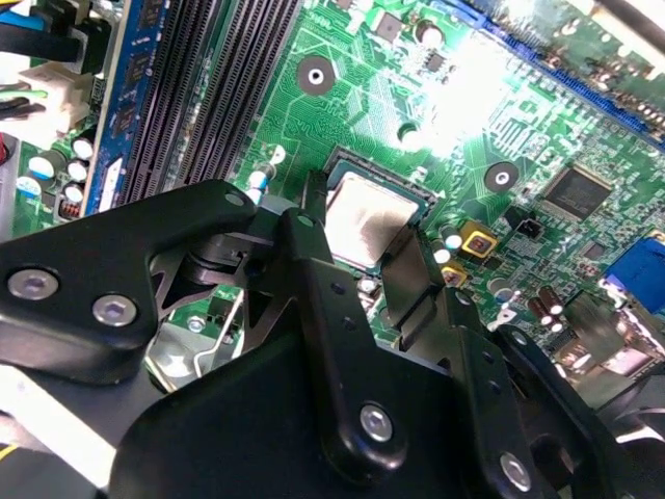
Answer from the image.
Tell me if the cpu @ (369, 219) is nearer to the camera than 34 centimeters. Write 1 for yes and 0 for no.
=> 1
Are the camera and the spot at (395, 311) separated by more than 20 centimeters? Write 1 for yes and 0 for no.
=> 0
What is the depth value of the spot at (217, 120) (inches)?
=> 5.2 inches
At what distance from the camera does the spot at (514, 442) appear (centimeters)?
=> 7.5 centimeters
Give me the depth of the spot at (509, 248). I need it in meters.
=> 0.166 meters
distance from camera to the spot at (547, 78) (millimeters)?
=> 130 millimeters
